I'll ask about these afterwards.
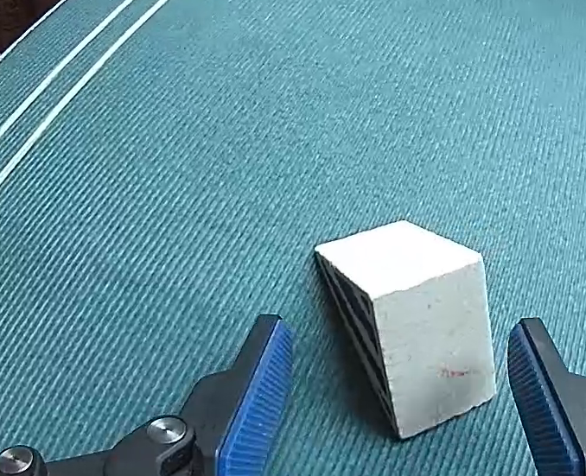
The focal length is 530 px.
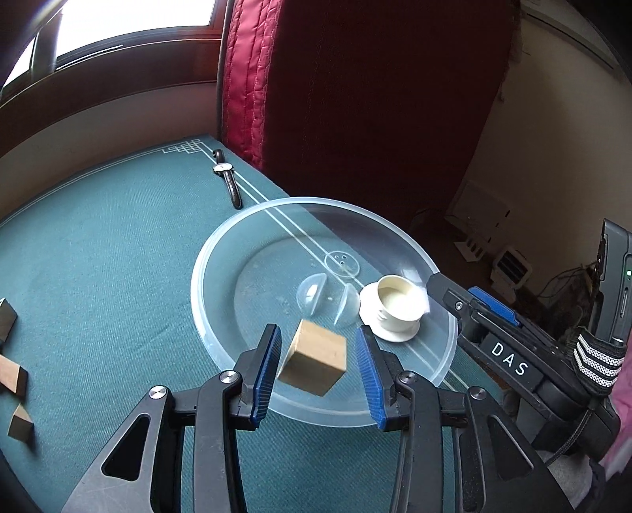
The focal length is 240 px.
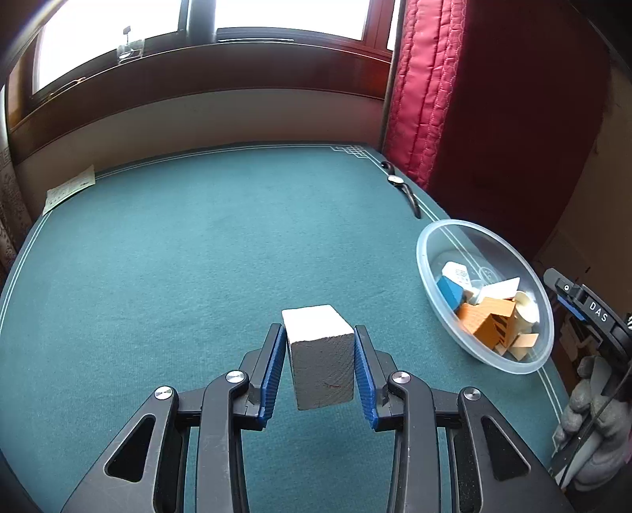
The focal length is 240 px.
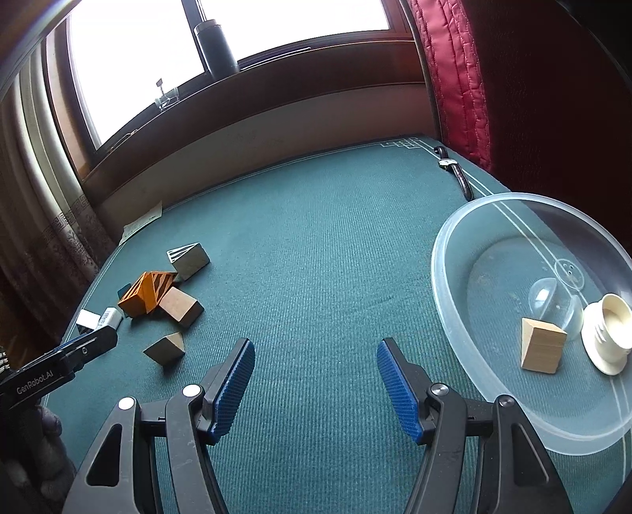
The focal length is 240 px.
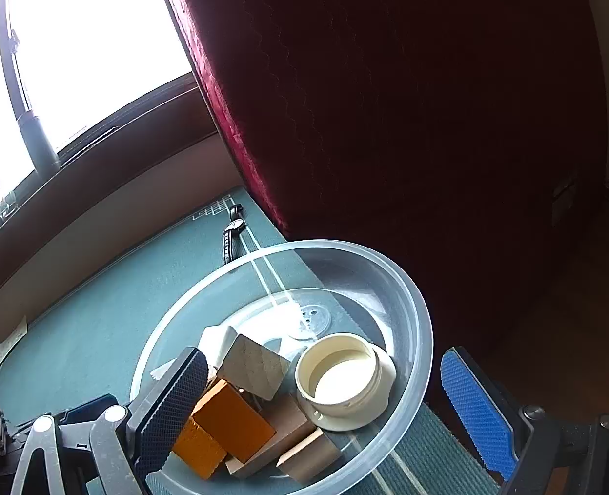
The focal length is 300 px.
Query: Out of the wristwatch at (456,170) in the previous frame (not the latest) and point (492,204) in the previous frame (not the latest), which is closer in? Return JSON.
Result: {"result": "point (492,204) in the previous frame (not the latest)"}
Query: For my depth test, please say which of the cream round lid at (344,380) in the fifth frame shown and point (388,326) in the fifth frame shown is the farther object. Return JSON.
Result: {"result": "point (388,326) in the fifth frame shown"}
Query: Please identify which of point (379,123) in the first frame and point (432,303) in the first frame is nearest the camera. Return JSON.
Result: {"result": "point (432,303) in the first frame"}
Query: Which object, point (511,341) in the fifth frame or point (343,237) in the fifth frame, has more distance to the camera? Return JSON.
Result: {"result": "point (511,341) in the fifth frame"}
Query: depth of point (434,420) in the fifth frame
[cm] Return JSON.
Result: {"result_cm": 13.8}
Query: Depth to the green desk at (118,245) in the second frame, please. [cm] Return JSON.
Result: {"result_cm": 20.0}
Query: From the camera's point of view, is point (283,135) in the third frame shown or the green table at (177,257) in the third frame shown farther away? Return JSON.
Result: {"result": "point (283,135) in the third frame shown"}
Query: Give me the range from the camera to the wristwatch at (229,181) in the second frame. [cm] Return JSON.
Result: {"result_cm": 28.9}
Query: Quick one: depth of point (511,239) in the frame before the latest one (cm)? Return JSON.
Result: {"result_cm": 17.9}
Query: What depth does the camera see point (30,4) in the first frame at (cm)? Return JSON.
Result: {"result_cm": 53.6}
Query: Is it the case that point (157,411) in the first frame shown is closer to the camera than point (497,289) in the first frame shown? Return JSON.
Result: {"result": true}
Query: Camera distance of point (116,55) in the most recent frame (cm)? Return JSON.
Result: {"result_cm": 53.3}
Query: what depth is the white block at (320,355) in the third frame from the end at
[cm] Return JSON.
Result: {"result_cm": 10.4}
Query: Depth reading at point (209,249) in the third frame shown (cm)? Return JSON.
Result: {"result_cm": 24.7}
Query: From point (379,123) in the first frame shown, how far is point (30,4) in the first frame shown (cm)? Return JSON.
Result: {"result_cm": 55.1}
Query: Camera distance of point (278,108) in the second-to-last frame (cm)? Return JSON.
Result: {"result_cm": 42.8}
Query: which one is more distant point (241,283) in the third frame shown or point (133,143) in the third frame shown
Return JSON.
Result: {"result": "point (133,143) in the third frame shown"}
